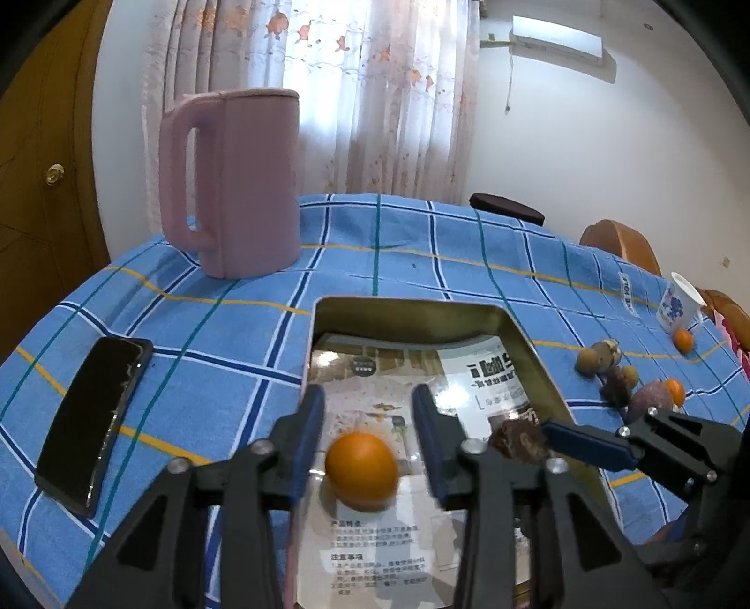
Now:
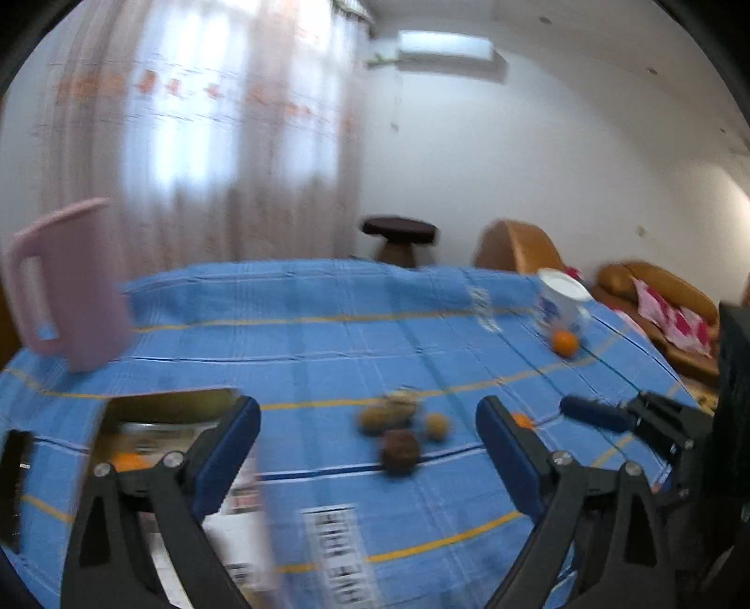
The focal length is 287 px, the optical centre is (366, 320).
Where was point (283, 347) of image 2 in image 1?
[484, 286]
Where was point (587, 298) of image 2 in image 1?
[702, 306]
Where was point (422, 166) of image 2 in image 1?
[532, 152]
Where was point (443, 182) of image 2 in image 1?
[551, 171]
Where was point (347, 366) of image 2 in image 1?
[546, 314]
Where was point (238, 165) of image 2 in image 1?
[362, 119]
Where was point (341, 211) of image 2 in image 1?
[453, 183]
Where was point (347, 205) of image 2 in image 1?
[457, 178]
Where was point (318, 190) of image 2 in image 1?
[432, 158]
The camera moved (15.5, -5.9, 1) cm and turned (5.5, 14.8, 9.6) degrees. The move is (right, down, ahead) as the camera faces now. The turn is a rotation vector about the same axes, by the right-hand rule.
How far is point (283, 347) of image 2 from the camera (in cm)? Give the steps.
In image 1: (484, 286)
Lens distortion: too large to triangulate
Estimated depth ≈ 35.2 cm
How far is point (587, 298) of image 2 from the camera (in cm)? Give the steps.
In image 1: (702, 306)
Lens distortion: too large to triangulate
Estimated depth ≈ 37.6 cm
